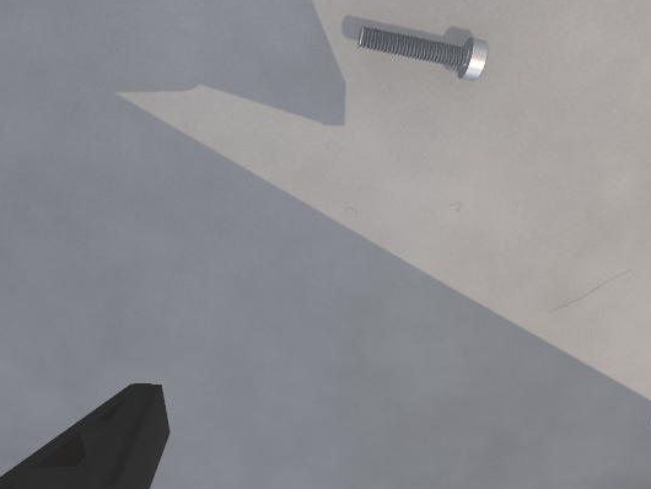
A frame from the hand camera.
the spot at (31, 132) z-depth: 16 cm
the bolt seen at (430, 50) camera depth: 15 cm
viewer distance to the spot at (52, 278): 18 cm
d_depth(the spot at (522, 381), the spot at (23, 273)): 3 cm
